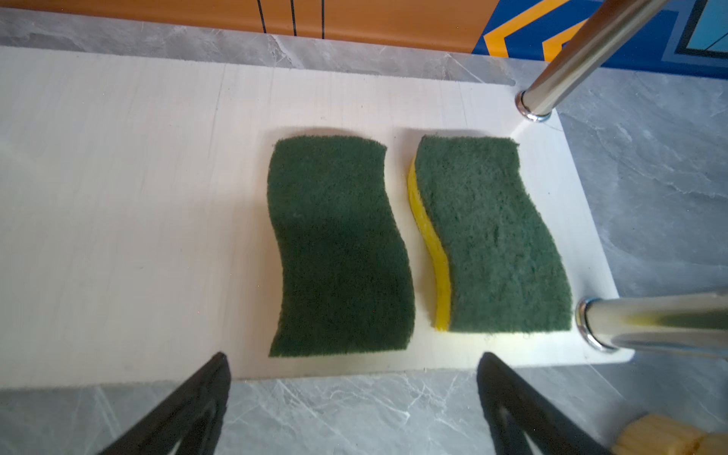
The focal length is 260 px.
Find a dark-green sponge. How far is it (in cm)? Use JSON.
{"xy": [347, 310], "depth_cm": 12.2}
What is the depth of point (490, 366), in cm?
8.8
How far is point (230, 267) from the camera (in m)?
0.146
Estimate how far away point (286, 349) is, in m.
0.116
